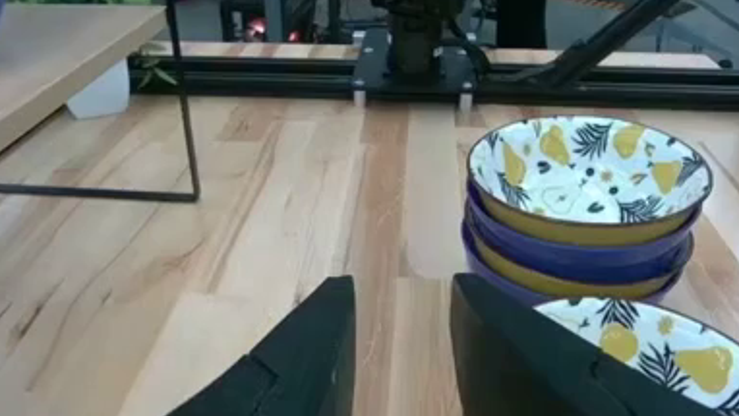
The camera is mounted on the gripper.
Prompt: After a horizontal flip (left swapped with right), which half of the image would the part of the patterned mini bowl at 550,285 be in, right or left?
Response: left

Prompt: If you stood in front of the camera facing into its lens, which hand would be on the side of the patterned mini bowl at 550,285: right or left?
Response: left

